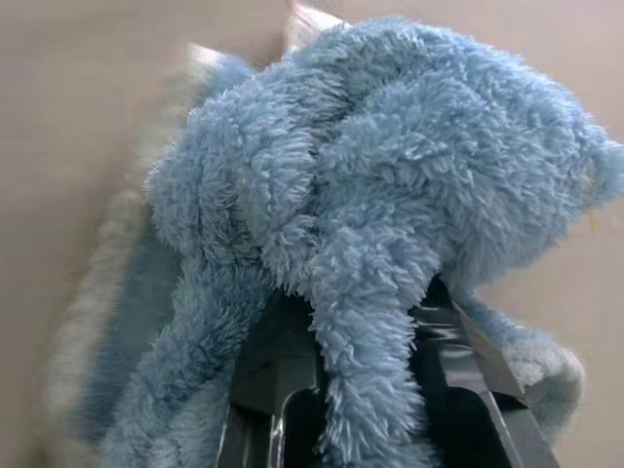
Query: the surface at (426, 243) vs the surface at (565, 400), which is further away
Answer in JSON.
Result: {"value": "surface at (565, 400)"}
Query: What is the Euclidean distance between the surface at (431, 273) and the surface at (326, 43)? Measure in millimetres. Answer in JSON.
Result: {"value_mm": 50}
Query: Is distance camera to the surface at (431, 273) smaller than 150mm? Answer in JSON.
Result: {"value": true}
Query: Estimate how far from the lens the surface at (326, 43) is. Measure in millimetres. Answer in JSON.
Result: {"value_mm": 78}
Query: For this image, determine the depth of the surface at (260, 367). Measure in millimetres. Answer in JSON.
Result: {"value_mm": 61}
Query: Quick check: how far is the surface at (426, 243) from the surface at (260, 367)? Measure in millimetres. Answer in JSON.
Result: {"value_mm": 35}
Query: Is the surface at (264, 140) less than 50mm away from where the picture was taken? Answer in JSON.
Result: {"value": false}
Query: Where along the depth axis is the surface at (327, 364), counting from the camera? Measure in millimetres. Answer in JSON.
Result: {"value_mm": 60}
